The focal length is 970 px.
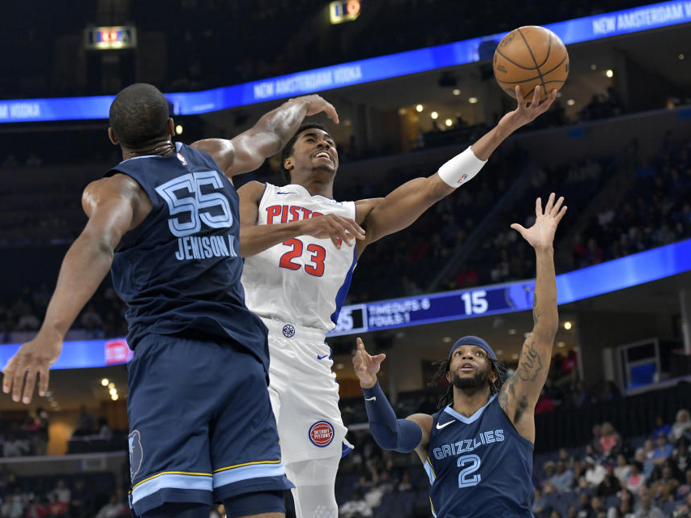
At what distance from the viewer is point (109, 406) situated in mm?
33616

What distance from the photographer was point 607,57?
2838 centimetres

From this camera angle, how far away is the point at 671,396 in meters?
17.6

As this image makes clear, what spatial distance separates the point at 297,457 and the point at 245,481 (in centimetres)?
191

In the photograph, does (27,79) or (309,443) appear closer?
(309,443)

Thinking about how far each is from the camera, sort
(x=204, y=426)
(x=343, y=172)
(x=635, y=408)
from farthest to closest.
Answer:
(x=343, y=172) → (x=635, y=408) → (x=204, y=426)

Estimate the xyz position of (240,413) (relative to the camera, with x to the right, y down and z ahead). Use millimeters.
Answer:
(-353, 524, 3289)

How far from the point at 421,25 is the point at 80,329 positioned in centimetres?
1395

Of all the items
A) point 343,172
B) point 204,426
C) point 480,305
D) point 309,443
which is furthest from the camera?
point 343,172

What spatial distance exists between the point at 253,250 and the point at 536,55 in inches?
89.4

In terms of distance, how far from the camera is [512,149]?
94.7 feet

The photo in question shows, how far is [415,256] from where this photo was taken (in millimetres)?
27131

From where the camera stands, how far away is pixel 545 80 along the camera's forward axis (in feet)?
18.7

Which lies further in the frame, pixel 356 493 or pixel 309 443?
pixel 356 493

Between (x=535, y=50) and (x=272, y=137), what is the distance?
223 cm

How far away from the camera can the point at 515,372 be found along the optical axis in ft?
19.0

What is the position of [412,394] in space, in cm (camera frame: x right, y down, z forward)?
(169, 341, 2450)

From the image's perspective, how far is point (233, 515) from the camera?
10.6 ft

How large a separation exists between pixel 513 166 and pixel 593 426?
11484 mm

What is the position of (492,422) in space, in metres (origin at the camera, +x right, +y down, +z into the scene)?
(0.85, 0.95, 5.65)

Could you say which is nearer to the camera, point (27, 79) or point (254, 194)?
point (254, 194)

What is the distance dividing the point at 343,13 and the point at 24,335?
1498cm

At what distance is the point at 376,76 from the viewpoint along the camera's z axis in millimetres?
29192
